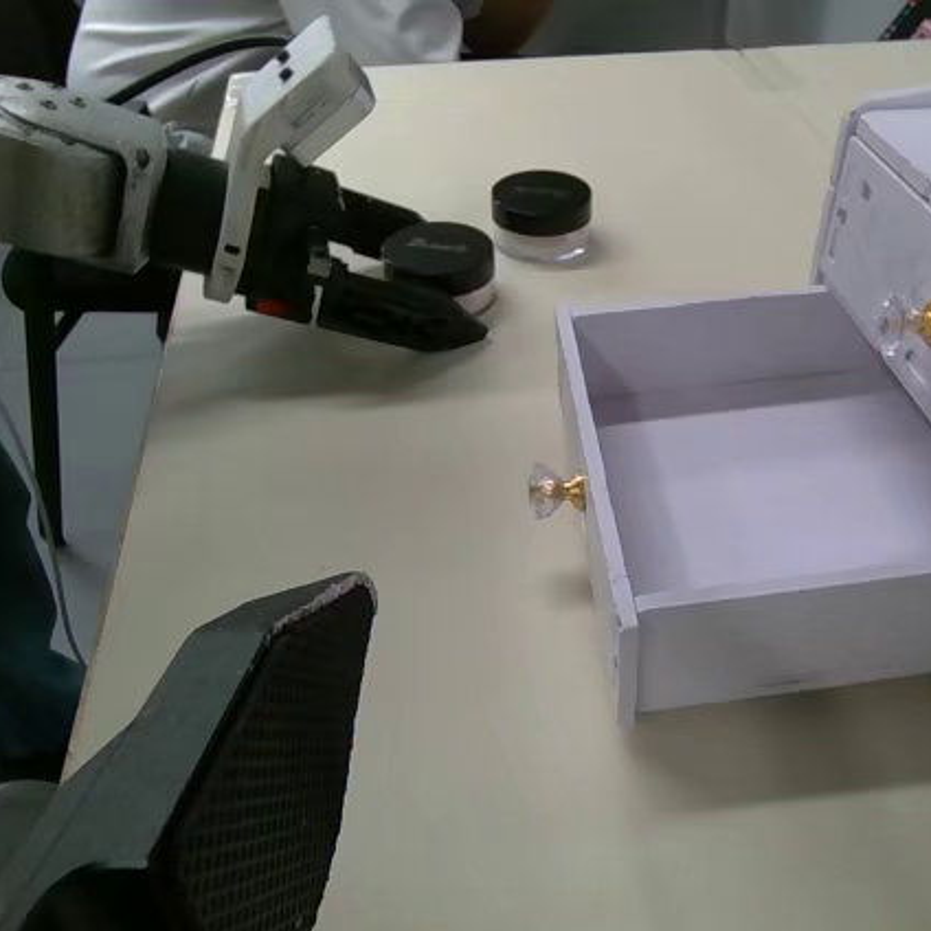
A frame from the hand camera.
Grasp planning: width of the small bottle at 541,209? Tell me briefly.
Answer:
To grasp the small bottle at 541,209, the gripper must open about 49 millimetres.
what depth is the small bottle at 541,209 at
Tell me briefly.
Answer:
The z-distance from the camera to the small bottle at 541,209 is 429 millimetres.
